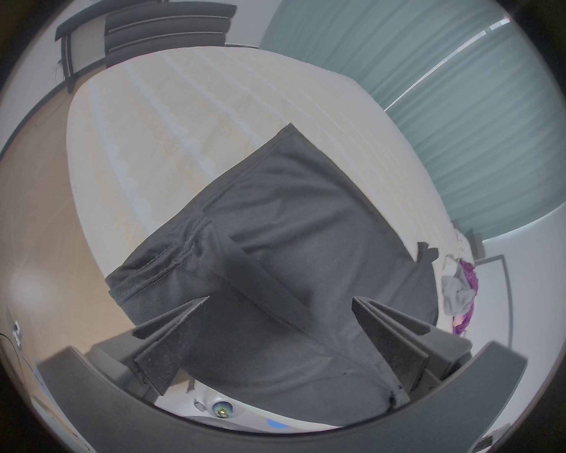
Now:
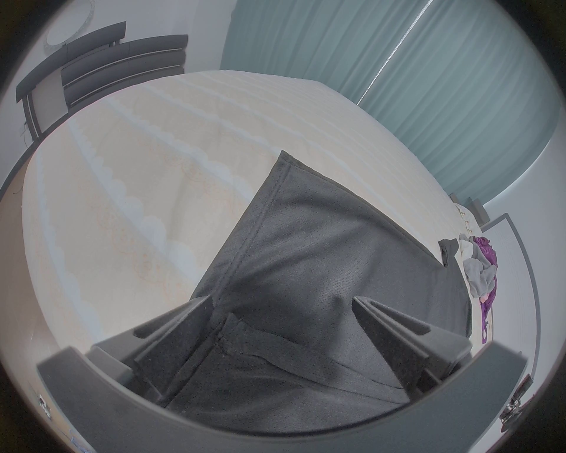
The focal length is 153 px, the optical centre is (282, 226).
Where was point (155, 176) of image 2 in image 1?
[199, 117]
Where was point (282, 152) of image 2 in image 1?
[290, 124]
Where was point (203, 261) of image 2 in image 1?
[219, 169]
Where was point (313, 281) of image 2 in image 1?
[286, 203]
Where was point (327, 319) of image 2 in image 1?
[288, 230]
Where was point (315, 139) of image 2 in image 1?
[323, 124]
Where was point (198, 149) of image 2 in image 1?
[231, 109]
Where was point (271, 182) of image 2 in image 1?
[276, 140]
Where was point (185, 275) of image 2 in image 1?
[206, 174]
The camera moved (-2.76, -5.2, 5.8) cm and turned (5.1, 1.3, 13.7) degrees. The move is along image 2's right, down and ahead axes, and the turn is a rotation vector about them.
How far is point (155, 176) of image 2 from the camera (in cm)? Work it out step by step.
Match in image 1: (199, 117)
Lens distortion: too large to triangulate
Depth by eye: about 10.6 cm
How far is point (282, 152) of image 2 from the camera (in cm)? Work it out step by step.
Match in image 1: (290, 124)
Lens distortion: too large to triangulate
Depth by eye: about 17.2 cm
